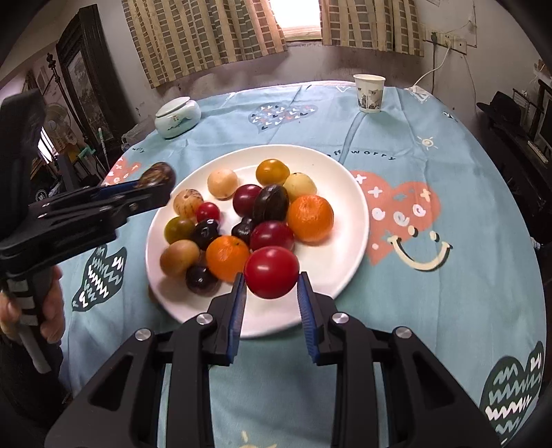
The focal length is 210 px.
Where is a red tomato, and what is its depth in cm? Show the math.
Pixel: (271, 271)
Opposite edges: (243, 272), (298, 272)
Span in the image = 298 - 243 = 55 px
Real span: about 3.0 cm
Distance = focal length * real span / span in the image = 210 * 3.0 / 55 = 11.5 cm
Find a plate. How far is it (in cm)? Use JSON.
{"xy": [330, 263], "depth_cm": 19.3}
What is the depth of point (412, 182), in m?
0.24
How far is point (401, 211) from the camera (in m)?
0.22
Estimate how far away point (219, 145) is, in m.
0.40
